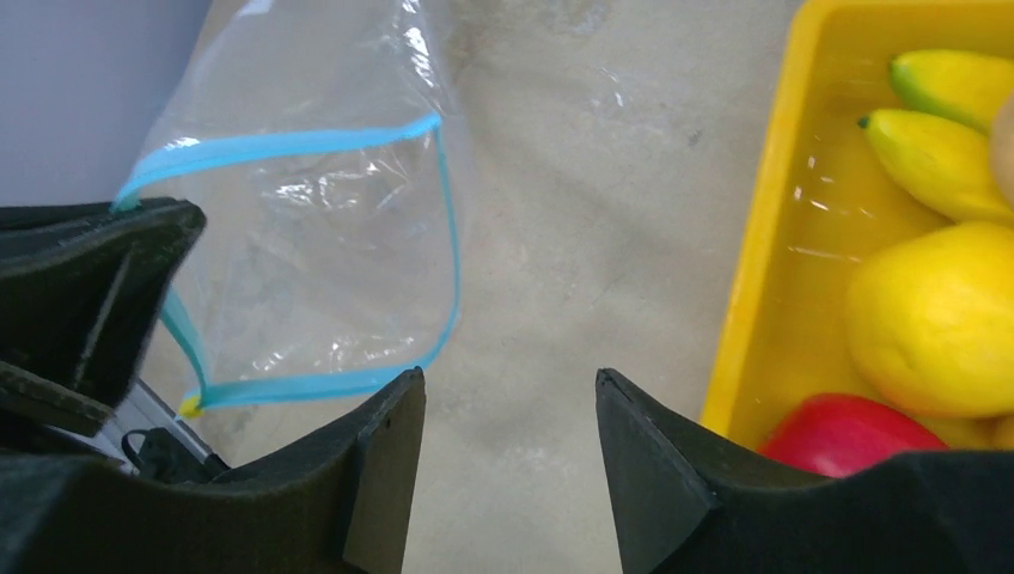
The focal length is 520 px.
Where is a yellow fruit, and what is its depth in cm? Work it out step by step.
Pixel: (930, 289)
Edges: (929, 234), (929, 415)
Apparent span = 415 - 234 = 181 px
Physical span ≈ 6.8 cm
Depth = focal length * physical span / apparent span = 520 * 6.8 / 181 = 19.5 cm
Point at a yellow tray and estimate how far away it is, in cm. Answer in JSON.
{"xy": [829, 214], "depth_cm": 26.2}
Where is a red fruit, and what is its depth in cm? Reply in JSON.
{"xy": [843, 433], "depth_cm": 19.6}
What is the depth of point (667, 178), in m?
0.299
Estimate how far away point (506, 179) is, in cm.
34.2
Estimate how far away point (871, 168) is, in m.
0.255
